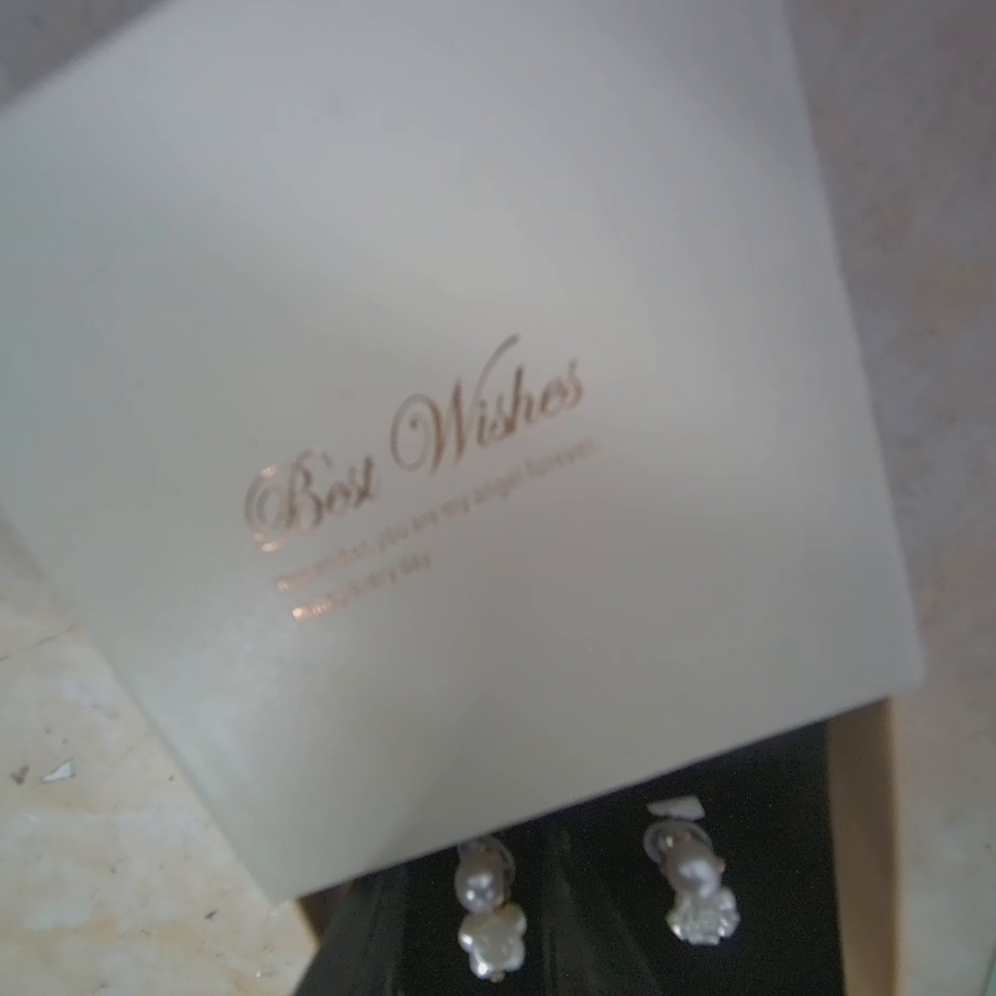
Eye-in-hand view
**Question:** how far sideways is the cream jewelry box at pixel (365, 412) from the tool tip
**Answer:** left by 13 mm

**Question:** Which way, up or down in its own camera frame, should the end effector shift to point directly at the cream jewelry box at pixel (365, 412)?
**Answer:** up

**Question:** the depth at the cream jewelry box at pixel (365, 412)?
**Answer:** approx. 60 mm

